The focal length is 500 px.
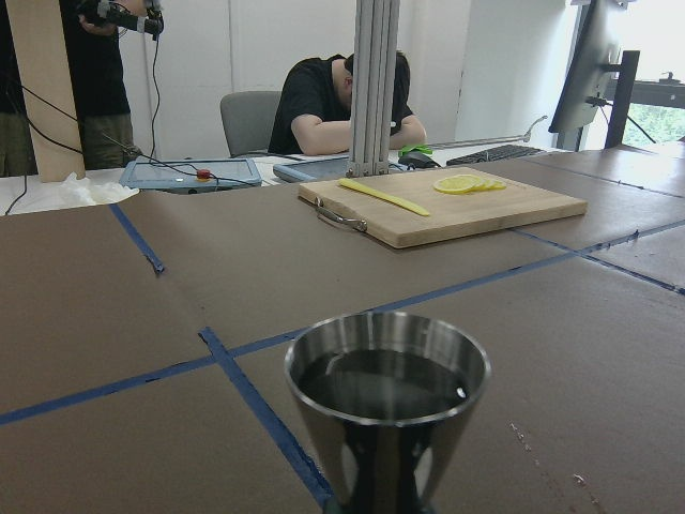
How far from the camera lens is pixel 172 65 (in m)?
2.384

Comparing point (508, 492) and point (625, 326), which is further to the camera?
point (625, 326)

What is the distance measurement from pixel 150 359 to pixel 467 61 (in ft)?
8.264

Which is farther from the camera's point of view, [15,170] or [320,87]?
[320,87]

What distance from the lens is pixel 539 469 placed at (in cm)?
25.5

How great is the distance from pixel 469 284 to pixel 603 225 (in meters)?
0.297

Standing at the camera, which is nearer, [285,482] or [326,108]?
[285,482]

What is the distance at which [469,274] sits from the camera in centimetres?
48.0

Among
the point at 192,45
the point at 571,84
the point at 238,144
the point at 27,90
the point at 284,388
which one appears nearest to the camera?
the point at 284,388

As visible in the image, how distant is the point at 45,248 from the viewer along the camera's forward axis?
1.640 ft

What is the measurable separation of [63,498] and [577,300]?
0.402 metres

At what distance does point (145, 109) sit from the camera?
2.375 m

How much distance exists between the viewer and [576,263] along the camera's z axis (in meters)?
0.518

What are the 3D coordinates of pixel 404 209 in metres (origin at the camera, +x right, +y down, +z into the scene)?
(0.075, -0.062, 0.611)

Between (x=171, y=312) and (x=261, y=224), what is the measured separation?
0.223 metres

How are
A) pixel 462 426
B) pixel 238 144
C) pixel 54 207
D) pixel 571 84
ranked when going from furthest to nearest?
pixel 238 144
pixel 571 84
pixel 54 207
pixel 462 426

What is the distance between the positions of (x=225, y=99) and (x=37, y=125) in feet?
3.397

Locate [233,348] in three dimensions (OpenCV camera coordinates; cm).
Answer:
(-7.6, 6.2, 34.8)

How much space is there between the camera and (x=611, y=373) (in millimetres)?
338

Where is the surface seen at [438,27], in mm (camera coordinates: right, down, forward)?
(498, -1217, 2603)

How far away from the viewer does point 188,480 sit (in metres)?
0.241

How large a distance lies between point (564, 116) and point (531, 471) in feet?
3.737

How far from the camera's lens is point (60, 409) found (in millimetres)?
283
